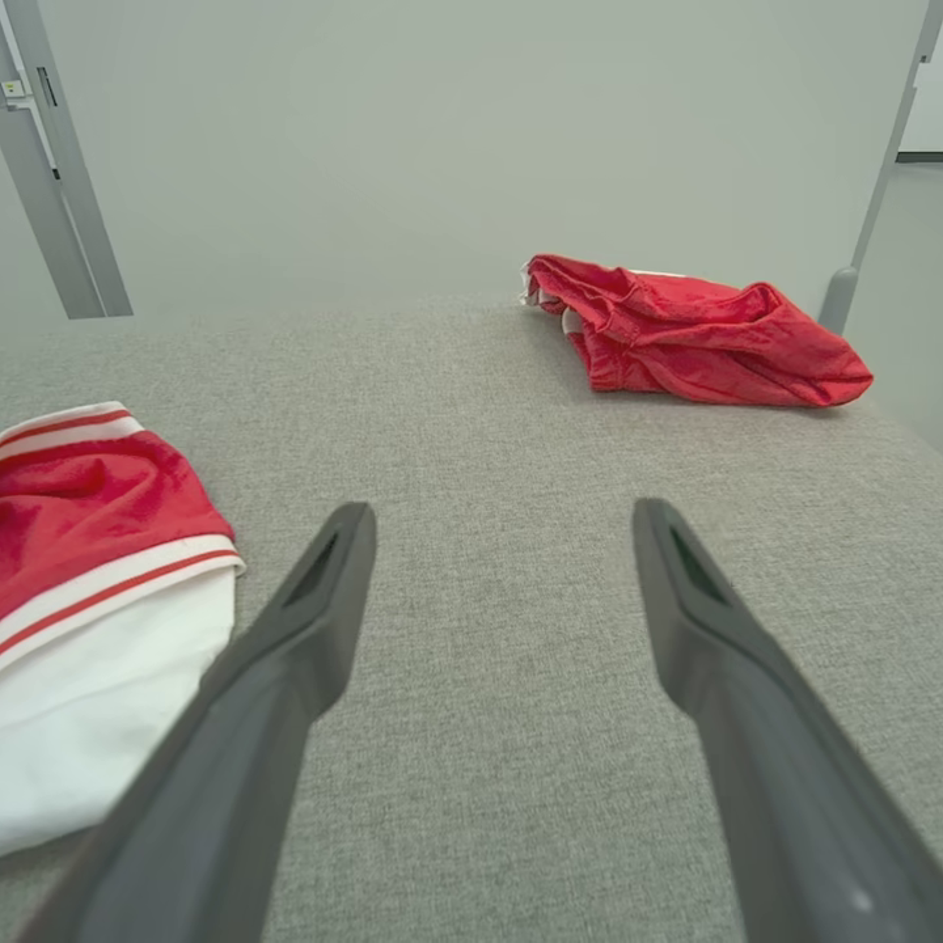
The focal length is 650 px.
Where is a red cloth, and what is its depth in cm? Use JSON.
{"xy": [692, 338], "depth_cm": 31.7}
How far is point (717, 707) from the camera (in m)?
0.075
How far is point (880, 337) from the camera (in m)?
1.815
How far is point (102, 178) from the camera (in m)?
0.677
